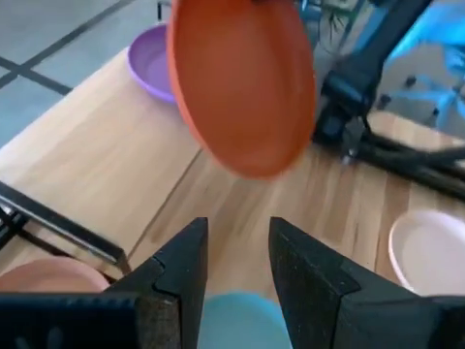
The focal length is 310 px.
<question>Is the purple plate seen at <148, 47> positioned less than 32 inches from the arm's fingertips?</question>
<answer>Yes</answer>
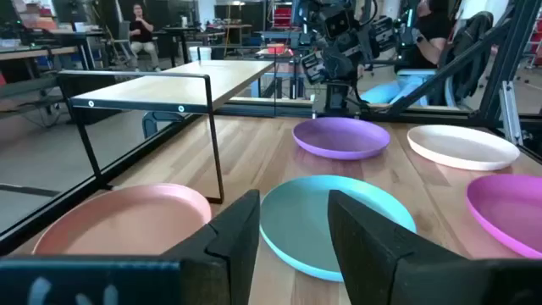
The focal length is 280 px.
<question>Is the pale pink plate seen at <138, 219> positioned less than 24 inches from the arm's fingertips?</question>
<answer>Yes</answer>
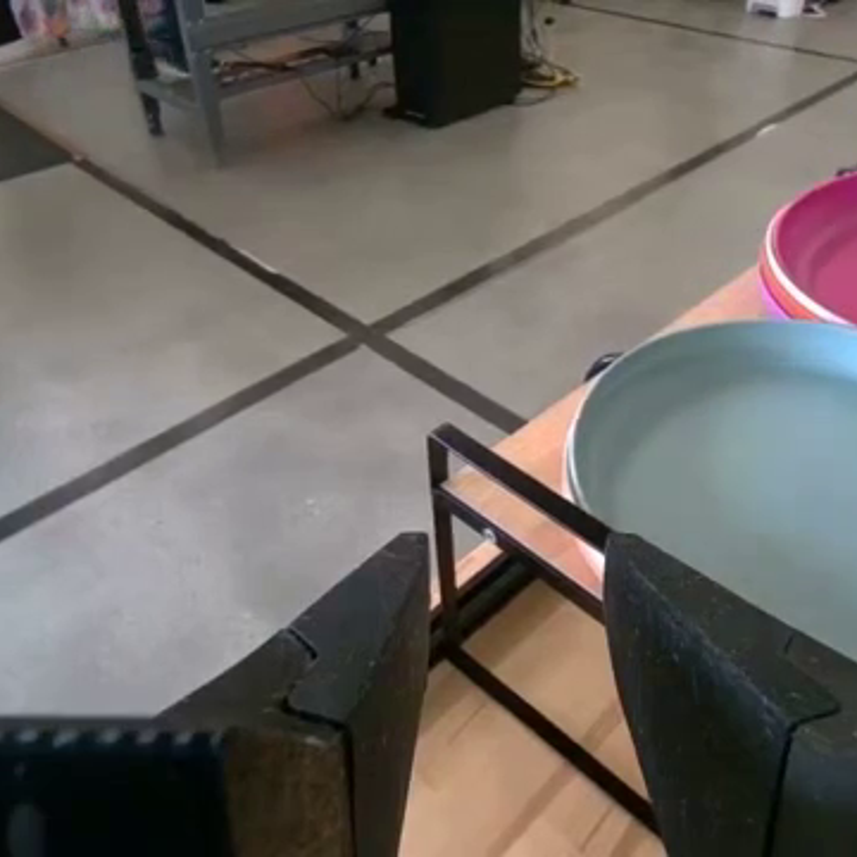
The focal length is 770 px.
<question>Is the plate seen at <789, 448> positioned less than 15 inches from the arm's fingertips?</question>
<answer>Yes</answer>
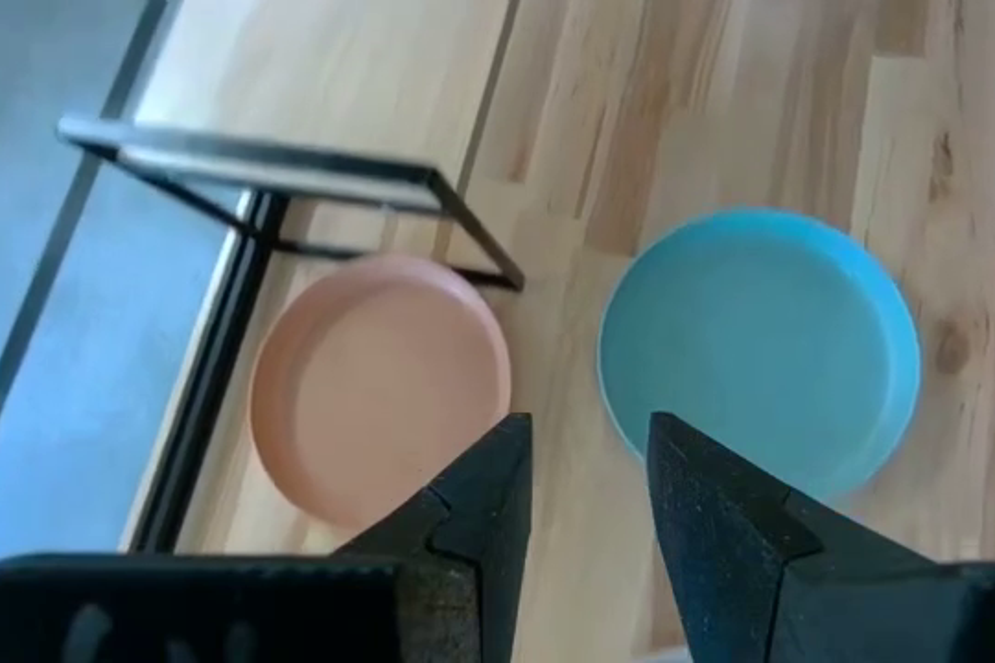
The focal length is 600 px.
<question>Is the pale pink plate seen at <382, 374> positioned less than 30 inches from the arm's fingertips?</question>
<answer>Yes</answer>
